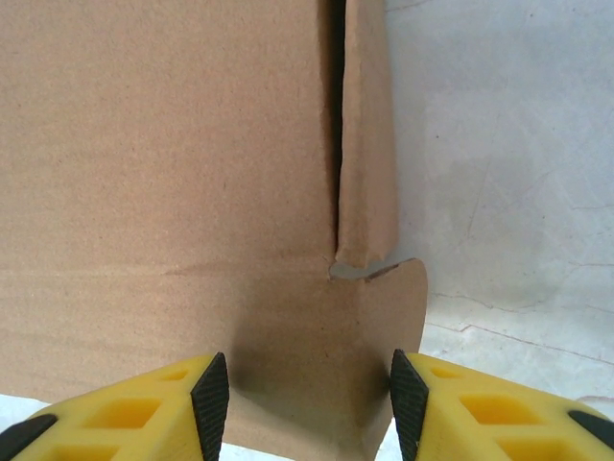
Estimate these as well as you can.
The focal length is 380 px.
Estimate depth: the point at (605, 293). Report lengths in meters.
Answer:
About 0.10m
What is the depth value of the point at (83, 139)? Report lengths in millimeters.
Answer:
About 136mm
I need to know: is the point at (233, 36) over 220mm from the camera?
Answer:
No
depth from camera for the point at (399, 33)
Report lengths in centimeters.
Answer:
About 12cm
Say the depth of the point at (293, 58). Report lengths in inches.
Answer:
About 4in
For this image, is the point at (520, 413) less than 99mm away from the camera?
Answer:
Yes
